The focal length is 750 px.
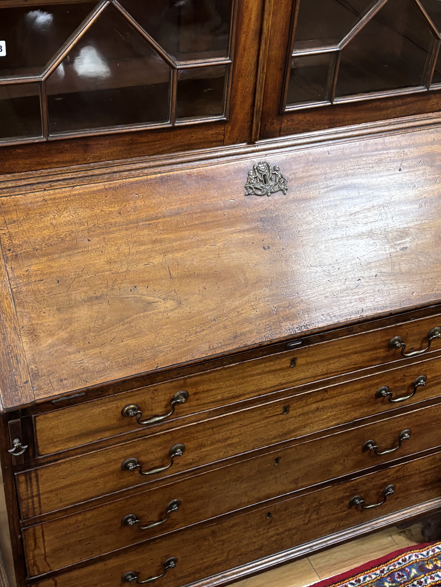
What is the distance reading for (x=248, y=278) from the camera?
149 centimetres

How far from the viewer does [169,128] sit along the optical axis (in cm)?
144

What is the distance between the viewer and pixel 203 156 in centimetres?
150

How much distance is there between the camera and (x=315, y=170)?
1.59 m

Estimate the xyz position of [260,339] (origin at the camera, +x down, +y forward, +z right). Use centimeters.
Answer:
(9, 147, 8)

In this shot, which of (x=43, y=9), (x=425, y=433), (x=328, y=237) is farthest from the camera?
(x=425, y=433)

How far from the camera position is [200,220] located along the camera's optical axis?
1478mm

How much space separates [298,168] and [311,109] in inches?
4.8

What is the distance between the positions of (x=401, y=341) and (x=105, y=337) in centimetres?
68

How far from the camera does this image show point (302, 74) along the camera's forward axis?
4.97ft

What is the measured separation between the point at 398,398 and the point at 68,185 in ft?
3.05

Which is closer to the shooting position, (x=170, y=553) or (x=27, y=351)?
(x=27, y=351)

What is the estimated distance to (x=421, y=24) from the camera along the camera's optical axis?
1574 millimetres

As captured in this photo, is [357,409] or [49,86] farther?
[357,409]

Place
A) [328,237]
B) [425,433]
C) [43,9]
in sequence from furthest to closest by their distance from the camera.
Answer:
[425,433]
[328,237]
[43,9]

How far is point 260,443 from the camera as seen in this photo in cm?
168

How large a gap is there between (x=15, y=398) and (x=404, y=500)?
121 cm

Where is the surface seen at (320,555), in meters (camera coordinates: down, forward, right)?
(0.74, 2.13, 0.28)

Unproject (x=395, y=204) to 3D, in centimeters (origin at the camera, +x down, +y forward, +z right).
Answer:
(-20, 164, 38)

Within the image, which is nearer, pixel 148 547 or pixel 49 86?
pixel 49 86

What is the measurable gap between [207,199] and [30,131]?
1.19 ft

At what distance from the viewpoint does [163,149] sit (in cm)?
146

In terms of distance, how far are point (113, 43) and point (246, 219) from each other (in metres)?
0.43
